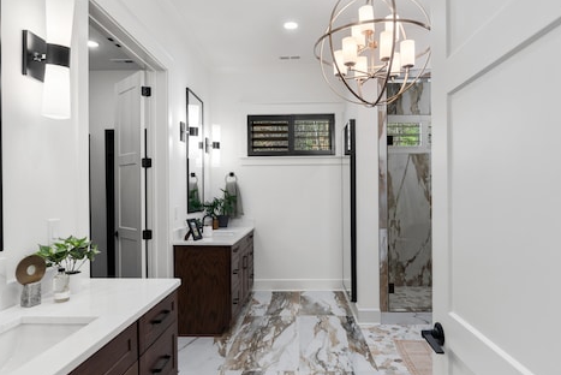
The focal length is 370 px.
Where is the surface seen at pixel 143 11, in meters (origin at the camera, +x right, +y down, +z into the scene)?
(-0.95, -1.22, 2.65)

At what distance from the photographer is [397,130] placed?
402 cm

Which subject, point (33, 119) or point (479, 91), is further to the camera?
point (33, 119)

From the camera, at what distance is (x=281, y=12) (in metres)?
3.28

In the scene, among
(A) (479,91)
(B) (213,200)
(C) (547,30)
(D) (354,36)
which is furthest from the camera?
(B) (213,200)

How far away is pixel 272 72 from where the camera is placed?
474cm

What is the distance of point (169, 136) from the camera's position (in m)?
3.15

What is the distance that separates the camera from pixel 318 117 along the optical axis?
187 inches

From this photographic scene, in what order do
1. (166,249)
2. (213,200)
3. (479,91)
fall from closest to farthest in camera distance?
1. (479,91)
2. (166,249)
3. (213,200)

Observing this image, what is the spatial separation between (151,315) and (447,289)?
46.0 inches

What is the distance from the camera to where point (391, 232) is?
13.7 feet

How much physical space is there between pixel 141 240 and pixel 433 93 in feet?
8.49

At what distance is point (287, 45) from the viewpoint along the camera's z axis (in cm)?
399

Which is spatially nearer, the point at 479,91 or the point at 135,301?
the point at 479,91

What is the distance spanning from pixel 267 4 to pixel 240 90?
1.71m

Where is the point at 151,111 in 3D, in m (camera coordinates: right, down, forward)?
(-1.04, -0.62, 3.08)

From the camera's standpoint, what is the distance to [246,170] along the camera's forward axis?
187 inches

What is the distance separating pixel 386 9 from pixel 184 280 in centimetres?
295

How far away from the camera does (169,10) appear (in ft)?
10.3

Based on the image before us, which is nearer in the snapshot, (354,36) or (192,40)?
(354,36)

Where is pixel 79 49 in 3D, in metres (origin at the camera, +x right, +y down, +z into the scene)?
(-0.99, -0.68, 1.89)

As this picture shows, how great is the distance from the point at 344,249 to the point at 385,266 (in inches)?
37.8

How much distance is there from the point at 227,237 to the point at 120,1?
6.99ft
